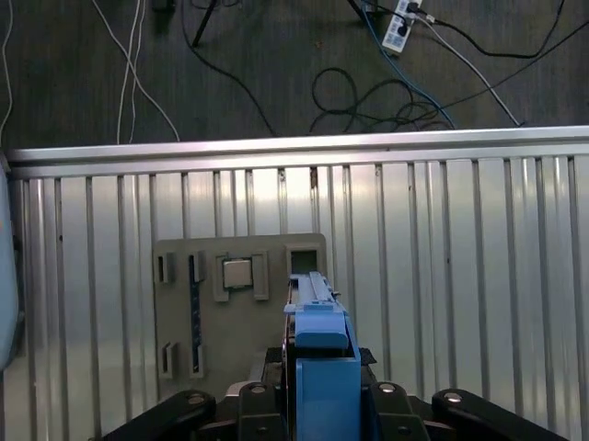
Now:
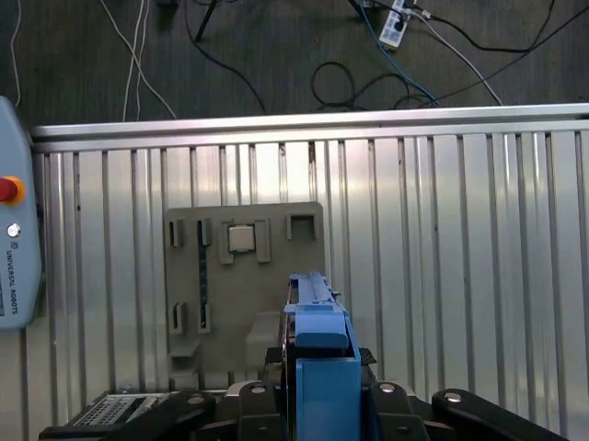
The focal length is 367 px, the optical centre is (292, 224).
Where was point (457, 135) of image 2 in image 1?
[472, 159]
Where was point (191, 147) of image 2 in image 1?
[183, 173]
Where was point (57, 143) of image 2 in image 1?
[37, 168]
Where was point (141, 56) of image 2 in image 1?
[136, 62]
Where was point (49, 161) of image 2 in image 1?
[28, 187]
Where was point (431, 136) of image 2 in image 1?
[443, 160]
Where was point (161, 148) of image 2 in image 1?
[150, 174]
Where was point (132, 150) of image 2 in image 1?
[119, 176]
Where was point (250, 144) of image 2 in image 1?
[247, 170]
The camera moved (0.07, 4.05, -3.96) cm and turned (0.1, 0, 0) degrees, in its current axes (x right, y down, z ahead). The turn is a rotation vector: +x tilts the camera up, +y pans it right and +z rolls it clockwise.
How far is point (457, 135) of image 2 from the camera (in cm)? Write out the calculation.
Same point in image 1: (472, 159)
Lens distortion: small
Without the rotation = (472, 159) rotated by (-0.1, 0, 0) degrees = (472, 160)
Shift in y = 160 − 135 = 25 px
Pixels from centre = 160 − 224 = -64 px
Depth = (focal length × move down − pixels from centre × move ahead) ÷ shift = (367 × 4.05 − (-64) × (-3.96)) ÷ 25 = (1486.35 − 253.44) ÷ 25 = 1232.91 ÷ 25 = 49.3 cm
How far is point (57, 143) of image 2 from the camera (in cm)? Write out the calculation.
Same point in image 1: (37, 168)
Lens distortion: small
Without the rotation = (37, 168) rotated by (-0.1, 0, 0) degrees = (37, 169)
Shift in y = 169 − 143 = 26 px
Pixels from centre = 169 − 224 = -55 px
Depth = (focal length × move down − pixels from centre × move ahead) ÷ shift = (367 × 4.05 − (-55) × (-3.96)) ÷ 26 = (1486.35 − 217.8) ÷ 26 = 1268.55 ÷ 26 = 48.8 cm
